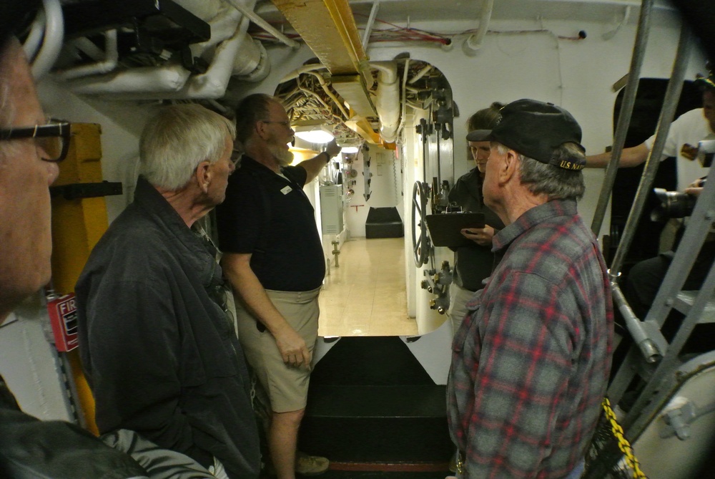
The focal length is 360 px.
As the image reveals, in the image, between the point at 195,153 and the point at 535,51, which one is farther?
the point at 535,51

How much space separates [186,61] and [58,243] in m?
0.77

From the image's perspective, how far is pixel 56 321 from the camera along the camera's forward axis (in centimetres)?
115

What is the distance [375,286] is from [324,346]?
422cm

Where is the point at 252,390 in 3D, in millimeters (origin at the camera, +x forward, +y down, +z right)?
(1729, 729, -510)

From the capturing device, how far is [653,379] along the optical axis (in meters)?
1.11

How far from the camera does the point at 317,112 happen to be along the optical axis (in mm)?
4094

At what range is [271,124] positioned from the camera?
1765 millimetres

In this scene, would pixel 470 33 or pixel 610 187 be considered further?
pixel 470 33

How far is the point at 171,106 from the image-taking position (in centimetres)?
126

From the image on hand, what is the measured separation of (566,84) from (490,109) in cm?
49

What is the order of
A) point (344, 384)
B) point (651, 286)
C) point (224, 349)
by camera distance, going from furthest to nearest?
point (344, 384) > point (651, 286) > point (224, 349)

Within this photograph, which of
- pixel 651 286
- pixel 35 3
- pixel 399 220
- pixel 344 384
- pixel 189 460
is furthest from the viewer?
pixel 399 220

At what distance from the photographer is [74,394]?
1259 mm

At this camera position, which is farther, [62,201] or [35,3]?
[62,201]

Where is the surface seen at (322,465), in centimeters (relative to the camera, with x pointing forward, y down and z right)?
(209, 132, -20)

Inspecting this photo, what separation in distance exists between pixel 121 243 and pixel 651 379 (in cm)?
163

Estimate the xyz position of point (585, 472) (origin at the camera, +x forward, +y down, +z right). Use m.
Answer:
(1.17, 0.76, 0.75)

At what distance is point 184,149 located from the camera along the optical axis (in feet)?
3.77

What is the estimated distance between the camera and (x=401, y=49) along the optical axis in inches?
78.7

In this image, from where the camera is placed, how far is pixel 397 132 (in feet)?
17.4

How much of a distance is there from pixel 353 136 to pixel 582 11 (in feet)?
18.0

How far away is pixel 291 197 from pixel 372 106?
1.29 metres
